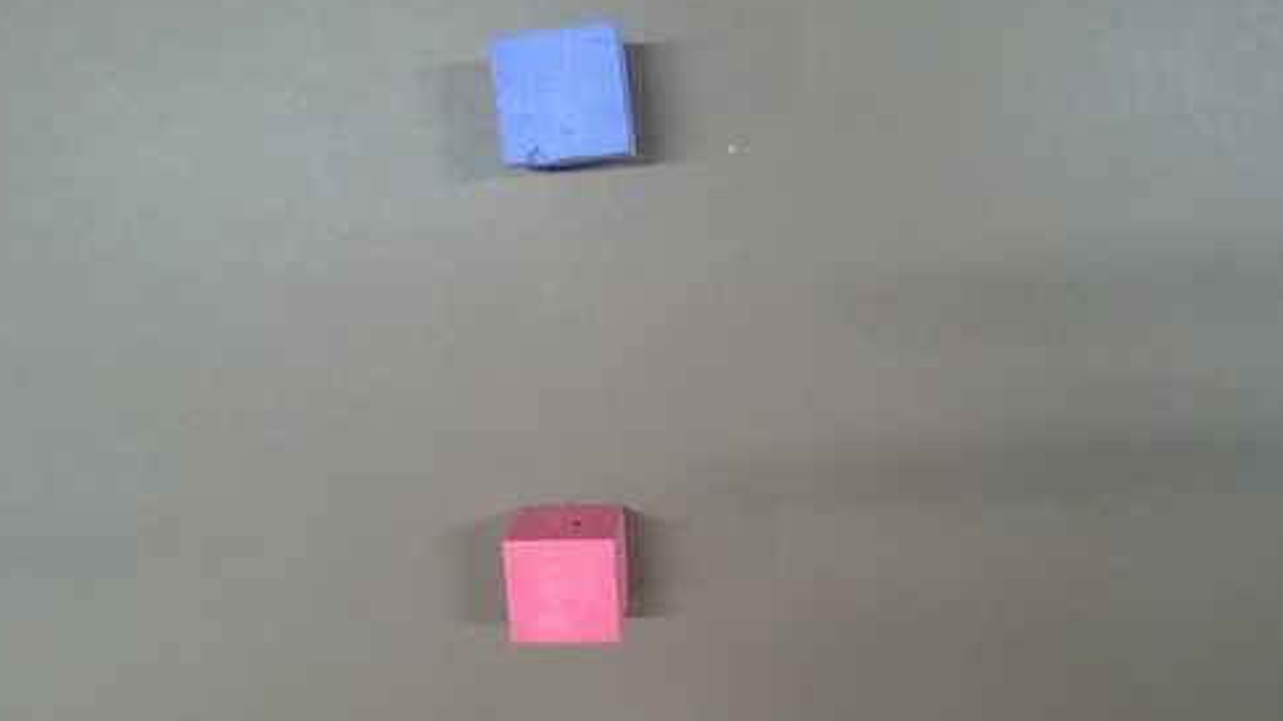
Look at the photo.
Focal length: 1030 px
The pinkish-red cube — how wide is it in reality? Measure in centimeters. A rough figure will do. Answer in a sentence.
The breadth of the pinkish-red cube is about 6 cm.
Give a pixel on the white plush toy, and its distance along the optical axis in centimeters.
I don't see the white plush toy anywhere in the frame.
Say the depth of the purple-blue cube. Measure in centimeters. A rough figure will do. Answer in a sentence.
The estimated depth of the purple-blue cube from the camera is 48 cm.
